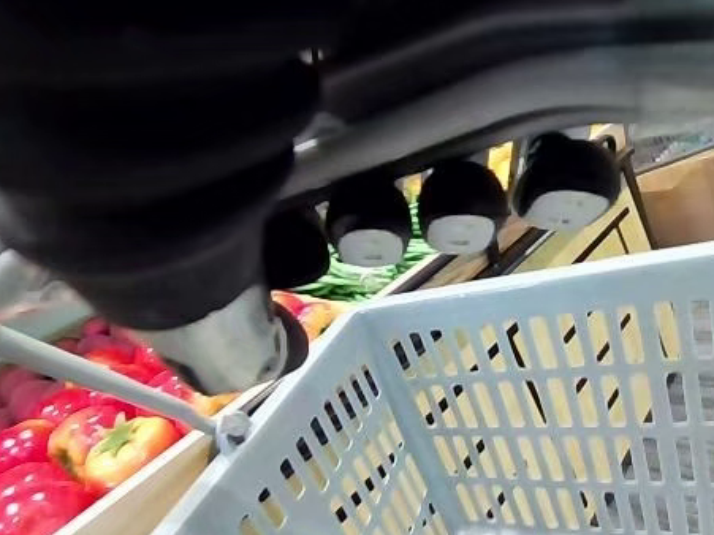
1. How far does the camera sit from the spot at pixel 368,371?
Along the camera's viewing axis, the spot at pixel 368,371 is 33.0 cm out.
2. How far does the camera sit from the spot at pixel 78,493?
Along the camera's viewing axis, the spot at pixel 78,493 is 41.2 cm out.
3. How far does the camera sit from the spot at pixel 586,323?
Along the camera's viewing axis, the spot at pixel 586,323 is 26.2 cm out.
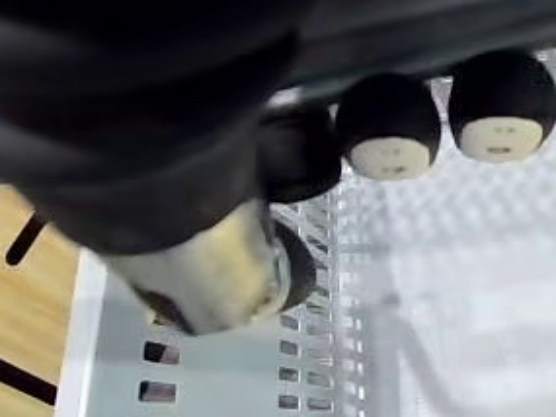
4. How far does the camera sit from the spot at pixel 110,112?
Along the camera's viewing axis, the spot at pixel 110,112 is 5.8 cm out.
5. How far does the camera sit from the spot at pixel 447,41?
Along the camera's viewing axis, the spot at pixel 447,41 is 7.9 cm out.
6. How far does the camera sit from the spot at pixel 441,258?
Along the camera's viewing axis, the spot at pixel 441,258 is 36.7 cm out.
